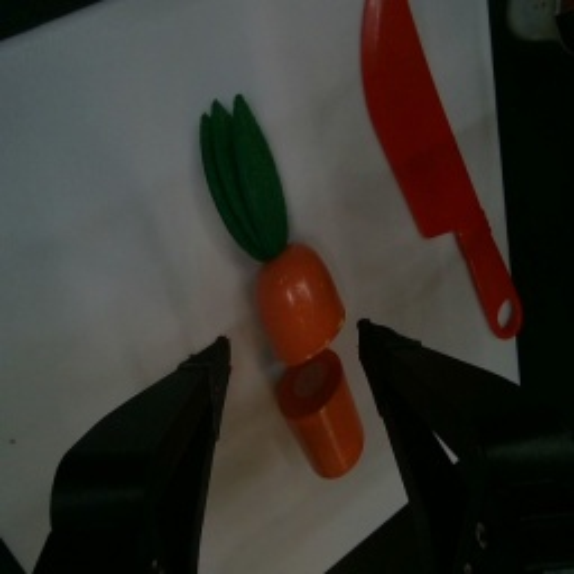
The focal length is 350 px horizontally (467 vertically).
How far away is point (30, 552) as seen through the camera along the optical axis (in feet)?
0.541

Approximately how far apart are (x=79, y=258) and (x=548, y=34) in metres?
0.238

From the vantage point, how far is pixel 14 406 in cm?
15.0

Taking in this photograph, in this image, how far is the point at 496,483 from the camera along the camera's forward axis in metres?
0.071

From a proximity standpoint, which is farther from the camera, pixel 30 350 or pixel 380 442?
pixel 380 442

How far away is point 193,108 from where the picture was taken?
145mm

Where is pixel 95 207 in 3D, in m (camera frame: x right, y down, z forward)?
(-0.079, -0.025, 0.143)

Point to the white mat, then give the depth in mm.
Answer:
(113, 247), 148 mm

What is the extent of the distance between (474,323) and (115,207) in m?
0.200

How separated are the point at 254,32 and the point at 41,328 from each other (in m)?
0.129

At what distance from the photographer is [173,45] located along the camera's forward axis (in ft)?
0.454

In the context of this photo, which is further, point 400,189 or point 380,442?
point 380,442

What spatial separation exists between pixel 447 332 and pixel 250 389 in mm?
118

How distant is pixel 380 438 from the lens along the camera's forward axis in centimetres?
21.1

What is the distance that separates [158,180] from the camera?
14.7 cm

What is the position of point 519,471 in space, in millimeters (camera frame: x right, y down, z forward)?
(48, 28, 72)

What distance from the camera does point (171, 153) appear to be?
147 mm

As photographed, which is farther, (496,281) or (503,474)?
(496,281)

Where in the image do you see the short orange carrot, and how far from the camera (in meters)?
[299,303], 0.145 meters
